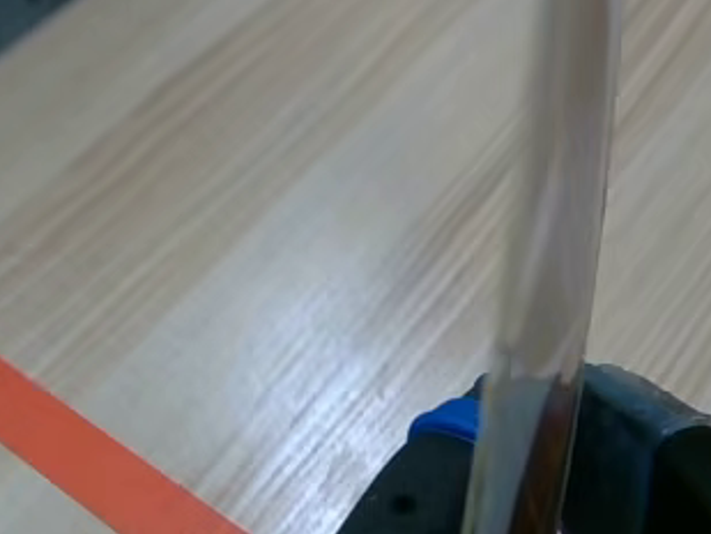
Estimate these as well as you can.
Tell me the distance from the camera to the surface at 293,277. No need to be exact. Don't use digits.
twelve inches
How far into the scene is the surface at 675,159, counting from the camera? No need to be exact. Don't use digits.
twelve inches
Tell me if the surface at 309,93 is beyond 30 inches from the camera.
no
